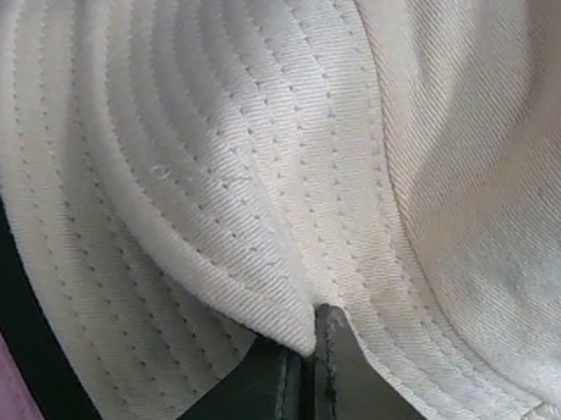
[request] Depth to the spot at pixel (354, 57), please.
[reply] The picture puts the spot at pixel (354, 57) at a depth of 13.8cm.
[request] Estimate the true distance between the spot at pixel (34, 69) and the spot at pixel (305, 215).
[reply] The real-world distance between the spot at pixel (34, 69) and the spot at pixel (305, 215) is approximately 6.7cm.
[request] Distance of the spot at pixel (354, 57) relative to the spot at pixel (247, 364)?
[reply] Measured in 3D, the distance from the spot at pixel (247, 364) to the spot at pixel (354, 57) is 6.5cm.
[request] The spot at pixel (305, 215) is it farther from camera than the spot at pixel (247, 364)? Return a boolean.
[reply] True
